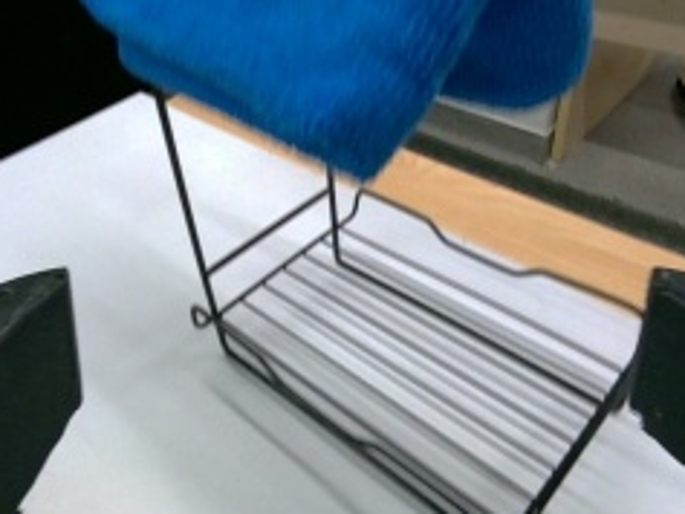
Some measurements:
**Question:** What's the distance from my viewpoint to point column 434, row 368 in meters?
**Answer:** 0.369 meters

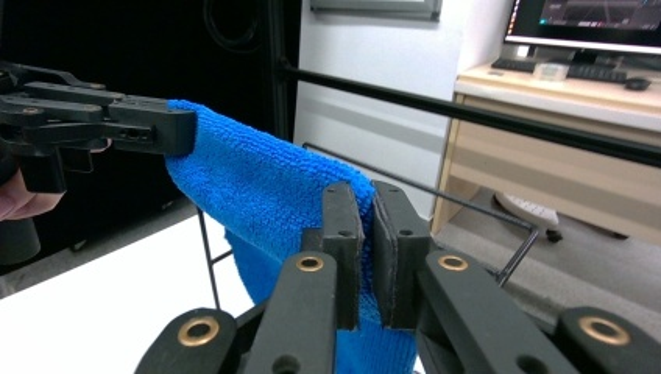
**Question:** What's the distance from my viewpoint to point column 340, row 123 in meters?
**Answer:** 1.711 meters

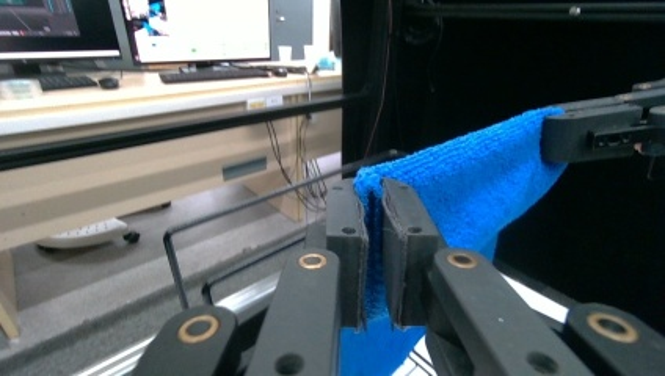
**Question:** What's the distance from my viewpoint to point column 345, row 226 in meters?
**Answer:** 0.083 meters

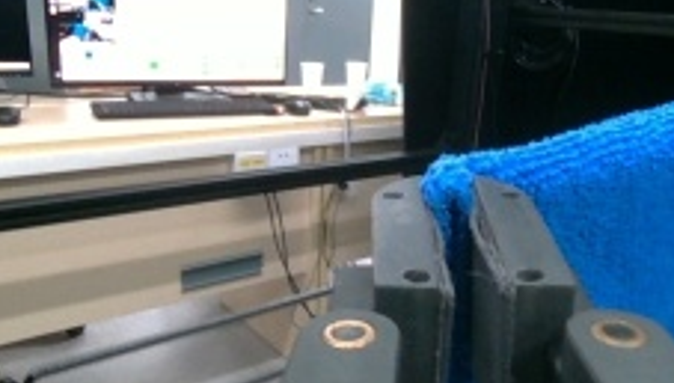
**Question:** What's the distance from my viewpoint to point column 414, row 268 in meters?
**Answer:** 0.084 meters

